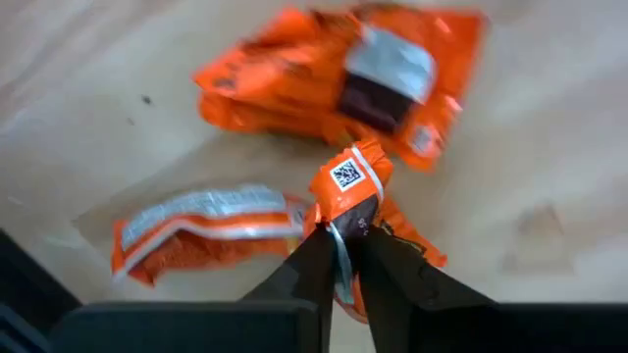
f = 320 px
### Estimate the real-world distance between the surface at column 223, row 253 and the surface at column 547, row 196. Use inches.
5.3 inches

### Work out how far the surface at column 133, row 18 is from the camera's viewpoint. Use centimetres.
10.6 centimetres

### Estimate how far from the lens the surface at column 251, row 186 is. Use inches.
5.1 inches

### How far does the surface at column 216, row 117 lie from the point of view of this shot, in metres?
0.101 metres

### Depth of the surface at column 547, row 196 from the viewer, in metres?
0.131 metres

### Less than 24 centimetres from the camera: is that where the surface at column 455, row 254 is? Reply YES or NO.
YES

